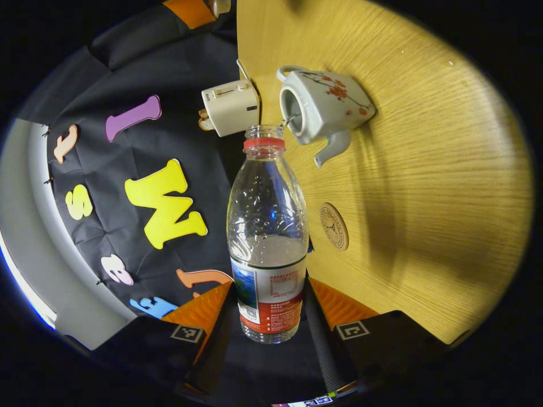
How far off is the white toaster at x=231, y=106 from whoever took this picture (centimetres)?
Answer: 39.9 centimetres
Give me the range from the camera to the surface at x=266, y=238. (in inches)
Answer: 4.0 inches
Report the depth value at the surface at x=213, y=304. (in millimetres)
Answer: 95 millimetres
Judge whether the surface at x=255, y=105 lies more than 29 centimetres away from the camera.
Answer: Yes
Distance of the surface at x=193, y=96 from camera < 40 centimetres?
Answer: No
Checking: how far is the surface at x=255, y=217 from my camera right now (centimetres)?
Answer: 10.2 centimetres
